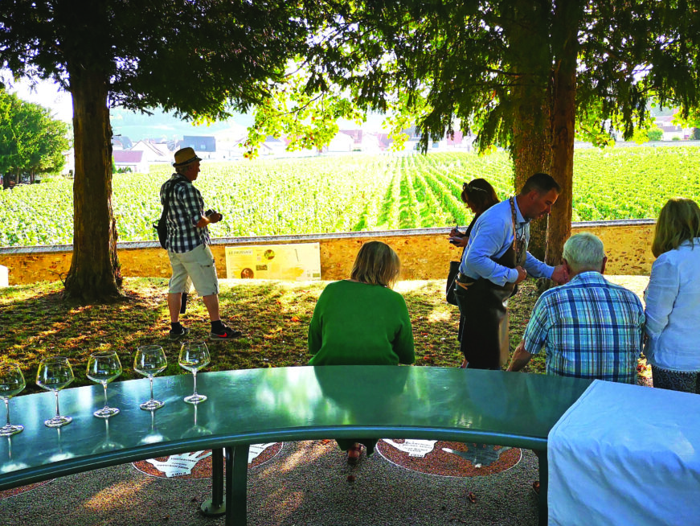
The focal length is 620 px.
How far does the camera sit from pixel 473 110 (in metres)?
7.39

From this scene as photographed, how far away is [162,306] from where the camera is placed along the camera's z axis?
7471 mm

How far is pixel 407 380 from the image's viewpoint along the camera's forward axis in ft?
8.83

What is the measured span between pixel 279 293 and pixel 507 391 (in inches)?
240

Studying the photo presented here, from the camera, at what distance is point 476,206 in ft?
13.1

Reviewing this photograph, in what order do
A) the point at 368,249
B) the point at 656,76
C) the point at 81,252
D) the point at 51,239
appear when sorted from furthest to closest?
1. the point at 51,239
2. the point at 81,252
3. the point at 656,76
4. the point at 368,249

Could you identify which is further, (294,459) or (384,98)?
(384,98)

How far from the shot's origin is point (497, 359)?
381 cm

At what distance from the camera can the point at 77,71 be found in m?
6.87

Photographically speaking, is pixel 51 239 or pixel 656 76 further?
pixel 51 239

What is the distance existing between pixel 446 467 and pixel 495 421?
1.46 m

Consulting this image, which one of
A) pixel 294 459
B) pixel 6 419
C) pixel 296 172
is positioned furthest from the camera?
pixel 296 172

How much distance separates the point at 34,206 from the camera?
2731 cm

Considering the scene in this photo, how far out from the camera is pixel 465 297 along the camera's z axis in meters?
3.83

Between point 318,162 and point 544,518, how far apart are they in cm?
5608

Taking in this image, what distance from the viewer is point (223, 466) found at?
3.07 meters

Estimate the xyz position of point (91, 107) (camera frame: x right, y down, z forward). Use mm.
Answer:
(-3042, -1830, 7381)

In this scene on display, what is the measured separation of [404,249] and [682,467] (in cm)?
927

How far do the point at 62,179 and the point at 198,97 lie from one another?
5528cm

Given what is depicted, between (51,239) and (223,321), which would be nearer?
(223,321)

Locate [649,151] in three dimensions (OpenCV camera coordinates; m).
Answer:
(26.68, -9.91, 53.89)

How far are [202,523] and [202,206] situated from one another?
3260 mm

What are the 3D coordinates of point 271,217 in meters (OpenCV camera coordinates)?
(-2.61, -1.51, 20.60)
